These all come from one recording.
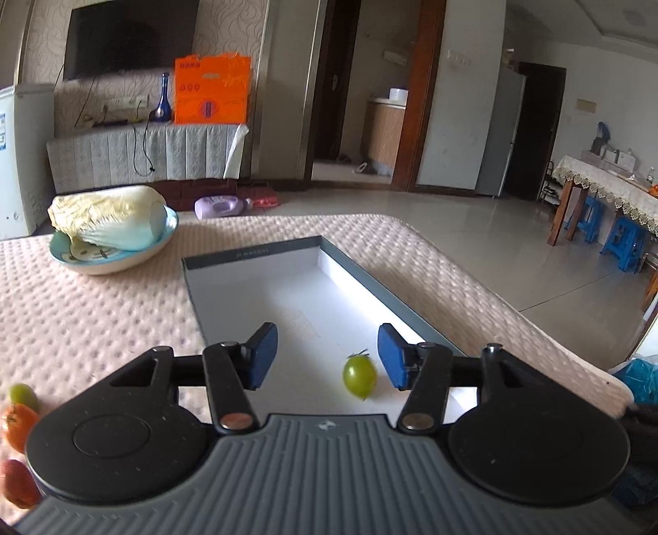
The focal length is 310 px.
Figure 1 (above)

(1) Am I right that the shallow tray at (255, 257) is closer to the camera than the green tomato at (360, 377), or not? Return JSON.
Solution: {"answer": false}
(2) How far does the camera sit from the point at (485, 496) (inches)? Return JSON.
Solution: {"answer_in": 1.5}
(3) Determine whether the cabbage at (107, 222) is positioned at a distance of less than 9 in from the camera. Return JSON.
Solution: {"answer": false}
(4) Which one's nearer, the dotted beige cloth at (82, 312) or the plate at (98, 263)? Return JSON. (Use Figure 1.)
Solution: {"answer": "dotted beige cloth"}
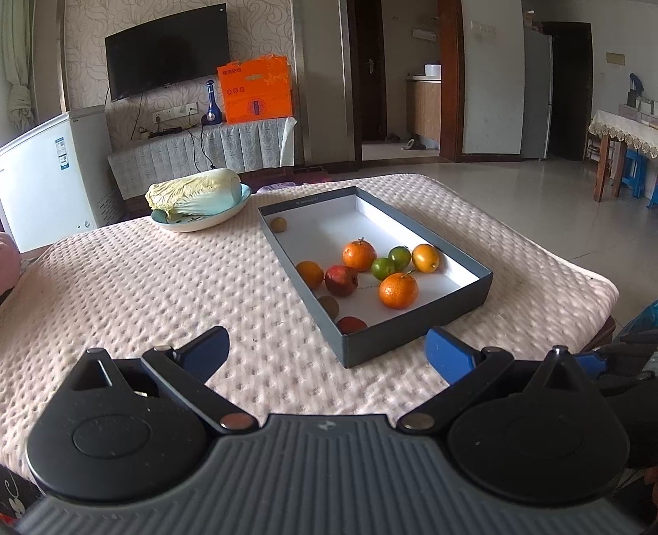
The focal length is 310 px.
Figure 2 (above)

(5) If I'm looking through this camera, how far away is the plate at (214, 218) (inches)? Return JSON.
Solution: {"answer_in": 19.1}
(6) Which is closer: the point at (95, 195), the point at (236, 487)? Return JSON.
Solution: {"answer": "point at (236, 487)"}
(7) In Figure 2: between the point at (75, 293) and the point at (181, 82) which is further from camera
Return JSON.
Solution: {"answer": "point at (181, 82)"}
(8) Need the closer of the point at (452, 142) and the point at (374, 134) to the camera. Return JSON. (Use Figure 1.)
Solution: {"answer": "point at (452, 142)"}
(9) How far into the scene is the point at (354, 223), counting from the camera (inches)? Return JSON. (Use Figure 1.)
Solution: {"answer_in": 21.4}
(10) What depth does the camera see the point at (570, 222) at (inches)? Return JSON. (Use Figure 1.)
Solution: {"answer_in": 94.6}
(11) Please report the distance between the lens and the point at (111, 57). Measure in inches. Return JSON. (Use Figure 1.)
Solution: {"answer_in": 48.6}
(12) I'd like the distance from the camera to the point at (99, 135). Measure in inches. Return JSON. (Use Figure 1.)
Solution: {"answer_in": 47.6}
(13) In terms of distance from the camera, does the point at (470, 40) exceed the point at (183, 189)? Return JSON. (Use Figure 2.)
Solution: {"answer": true}
